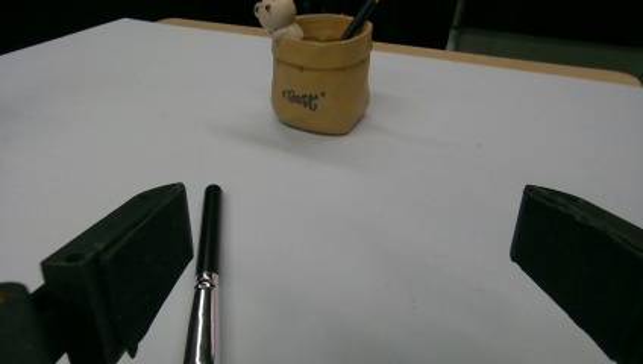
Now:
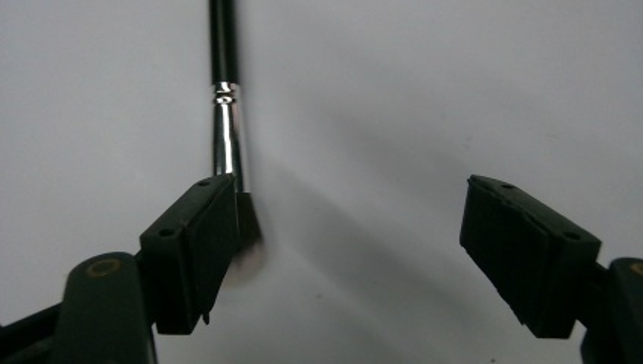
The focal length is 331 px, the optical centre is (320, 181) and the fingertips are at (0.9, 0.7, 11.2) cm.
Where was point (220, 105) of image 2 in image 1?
[200, 290]
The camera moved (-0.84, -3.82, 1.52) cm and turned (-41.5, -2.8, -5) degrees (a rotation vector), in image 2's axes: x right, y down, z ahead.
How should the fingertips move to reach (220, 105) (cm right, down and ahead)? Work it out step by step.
Match in image 1: (200, 290)
Lens distortion: small
Corrected for the turn = (200, 290) rotated by (41.5, 2.8, 5) degrees = (216, 28)
Parallax in y = 28 - 105 = -77 px
Pixels from centre = 28 - 181 = -153 px
Depth = (focal length × move down - pixels from centre × move ahead) / parallax = (331 × (-3.82) - (-153) × 1.52) / (-77) = (-1264.42 - (-232.56)) / (-77) = -1031.86 / (-77) = 13.4 cm
Right of the camera = (x - centre x) × depth / focal length = (220 - 320) × 13.4 / 331 = -4.0 cm
Down from the camera = (y - centre y) × depth / focal length = (105 - 181) × 13.4 / 331 = -3.1 cm
From the fingertips = (right, down, depth) - fingertips = (-4.0, -3.1, 13.4) - (0.9, 0.7, 11.2) = (-4.9, -3.8, 2.2) cm
Between the fingers? no
